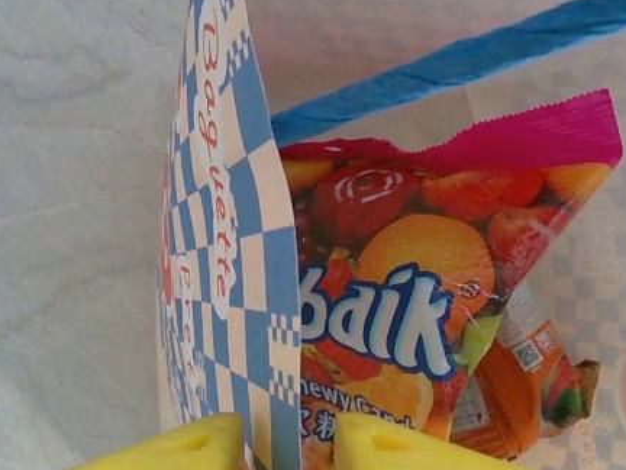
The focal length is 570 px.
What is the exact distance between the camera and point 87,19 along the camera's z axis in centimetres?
32.4

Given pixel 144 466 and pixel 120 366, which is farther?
pixel 120 366

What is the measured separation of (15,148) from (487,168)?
0.822 feet

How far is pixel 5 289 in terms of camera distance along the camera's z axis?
301 millimetres

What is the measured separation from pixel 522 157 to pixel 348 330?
0.08 meters

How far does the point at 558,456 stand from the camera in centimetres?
31.4

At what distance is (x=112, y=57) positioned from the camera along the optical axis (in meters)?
0.33

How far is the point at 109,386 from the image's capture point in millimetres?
319

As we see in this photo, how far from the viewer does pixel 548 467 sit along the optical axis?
316mm

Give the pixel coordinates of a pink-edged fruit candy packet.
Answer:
(439, 269)

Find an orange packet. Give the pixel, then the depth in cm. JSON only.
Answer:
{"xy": [519, 388], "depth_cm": 29.1}

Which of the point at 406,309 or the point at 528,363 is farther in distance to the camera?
the point at 528,363

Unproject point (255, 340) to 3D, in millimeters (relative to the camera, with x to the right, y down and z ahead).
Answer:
(-10, 18, 95)

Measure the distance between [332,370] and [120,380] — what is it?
0.18 meters

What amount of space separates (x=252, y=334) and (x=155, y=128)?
26.6cm

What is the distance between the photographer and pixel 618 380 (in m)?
0.31

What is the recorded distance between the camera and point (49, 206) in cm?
31.2

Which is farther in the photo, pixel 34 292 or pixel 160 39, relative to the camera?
pixel 160 39

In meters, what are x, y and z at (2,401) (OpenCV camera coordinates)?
(-0.167, 0.089, 0.297)
